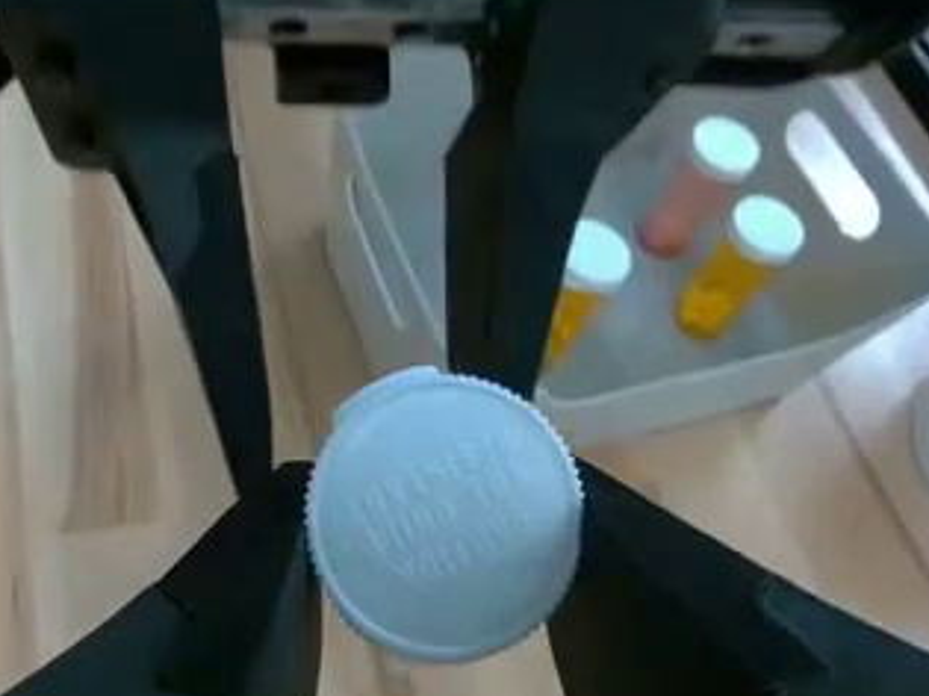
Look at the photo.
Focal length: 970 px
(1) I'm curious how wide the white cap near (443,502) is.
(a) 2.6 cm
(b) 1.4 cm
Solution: (a)
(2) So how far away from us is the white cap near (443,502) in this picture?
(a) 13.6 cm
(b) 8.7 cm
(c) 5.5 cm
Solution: (b)
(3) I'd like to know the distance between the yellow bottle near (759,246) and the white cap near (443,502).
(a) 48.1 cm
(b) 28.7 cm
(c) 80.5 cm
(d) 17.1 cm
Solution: (b)
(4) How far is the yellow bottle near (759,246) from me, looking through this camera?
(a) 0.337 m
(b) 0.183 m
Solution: (a)
